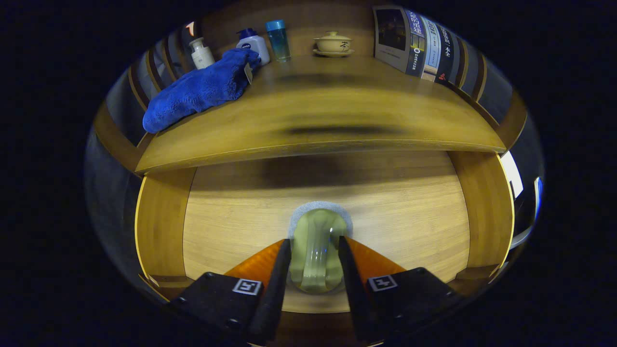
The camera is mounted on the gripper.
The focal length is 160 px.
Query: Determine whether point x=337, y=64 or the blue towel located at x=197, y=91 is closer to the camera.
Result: the blue towel located at x=197, y=91
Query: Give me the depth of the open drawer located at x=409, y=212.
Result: 19 centimetres
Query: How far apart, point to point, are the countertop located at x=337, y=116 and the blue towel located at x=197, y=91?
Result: 15 centimetres
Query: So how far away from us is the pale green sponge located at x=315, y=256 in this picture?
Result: 13 centimetres
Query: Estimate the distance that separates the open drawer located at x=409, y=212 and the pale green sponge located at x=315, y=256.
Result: 15 centimetres
